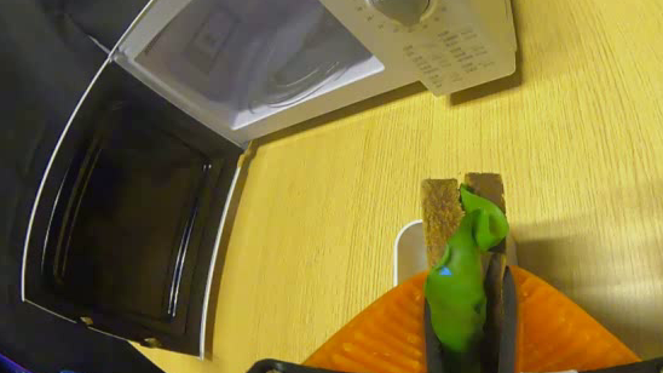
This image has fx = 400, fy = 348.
The distance between the camera and the spot at (241, 273) comes out to 48.1 centimetres.
Looking at the spot at (350, 360) and the spot at (349, 171), the one further back is the spot at (349, 171).
The spot at (230, 179) appears at a camera distance of 54.8 centimetres.
